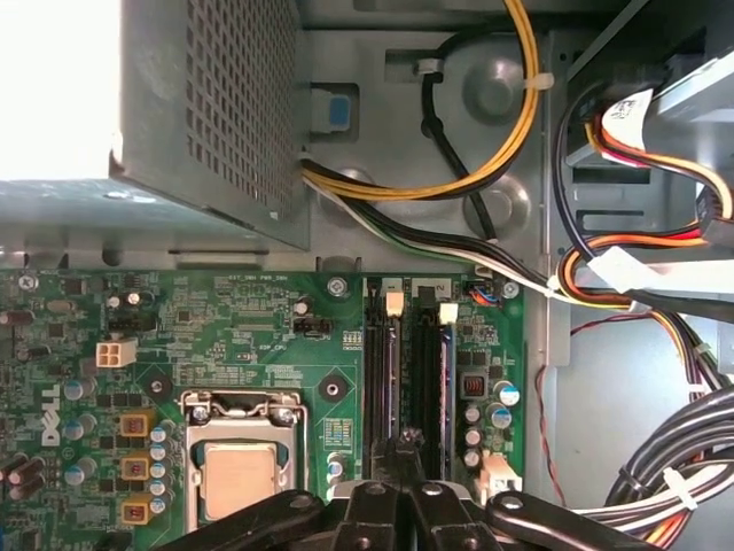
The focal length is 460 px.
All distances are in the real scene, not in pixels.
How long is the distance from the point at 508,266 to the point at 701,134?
77 mm

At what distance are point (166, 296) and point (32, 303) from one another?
59 millimetres

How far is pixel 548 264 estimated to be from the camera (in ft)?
0.636

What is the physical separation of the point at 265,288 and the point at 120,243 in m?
0.057

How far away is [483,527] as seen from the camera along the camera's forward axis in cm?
8.5

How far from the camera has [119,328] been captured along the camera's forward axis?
186 mm

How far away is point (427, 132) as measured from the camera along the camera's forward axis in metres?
0.201

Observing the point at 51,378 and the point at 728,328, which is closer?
the point at 728,328

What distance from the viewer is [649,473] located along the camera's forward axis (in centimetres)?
14.3

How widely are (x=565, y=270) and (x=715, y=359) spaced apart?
0.185 ft

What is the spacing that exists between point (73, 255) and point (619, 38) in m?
0.231

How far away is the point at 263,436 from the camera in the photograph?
0.612 feet

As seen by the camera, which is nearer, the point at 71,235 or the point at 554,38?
the point at 71,235

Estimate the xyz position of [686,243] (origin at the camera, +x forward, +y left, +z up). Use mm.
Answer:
(126, -90, 11)

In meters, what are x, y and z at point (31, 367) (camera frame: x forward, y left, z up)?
(0.194, 0.144, -0.037)

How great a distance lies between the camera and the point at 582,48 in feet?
0.627

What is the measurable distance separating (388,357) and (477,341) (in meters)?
0.041

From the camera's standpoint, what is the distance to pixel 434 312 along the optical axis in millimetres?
176

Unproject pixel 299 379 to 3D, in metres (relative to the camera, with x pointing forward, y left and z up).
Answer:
(0.192, 0.028, -0.041)

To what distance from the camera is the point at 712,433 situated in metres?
0.134

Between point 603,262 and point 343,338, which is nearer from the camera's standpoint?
point 603,262
